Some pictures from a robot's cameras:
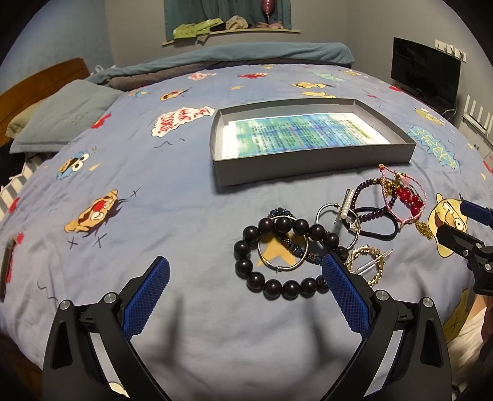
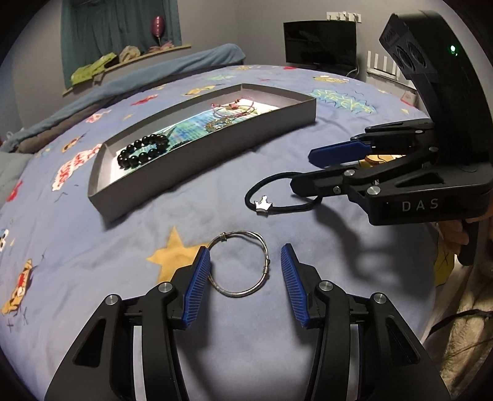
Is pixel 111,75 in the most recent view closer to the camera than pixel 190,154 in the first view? No.
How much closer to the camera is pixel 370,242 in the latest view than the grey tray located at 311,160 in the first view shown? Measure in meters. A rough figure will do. 0.08
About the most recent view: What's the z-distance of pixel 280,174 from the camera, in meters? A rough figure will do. 0.16
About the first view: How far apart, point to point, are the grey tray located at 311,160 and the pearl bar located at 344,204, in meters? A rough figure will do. 0.06
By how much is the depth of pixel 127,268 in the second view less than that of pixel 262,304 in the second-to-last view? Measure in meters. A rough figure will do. 0.02
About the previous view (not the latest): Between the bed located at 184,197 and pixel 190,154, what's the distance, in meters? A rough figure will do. 0.10
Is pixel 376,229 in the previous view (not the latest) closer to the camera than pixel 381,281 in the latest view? No.
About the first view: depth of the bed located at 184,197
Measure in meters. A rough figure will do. 0.22
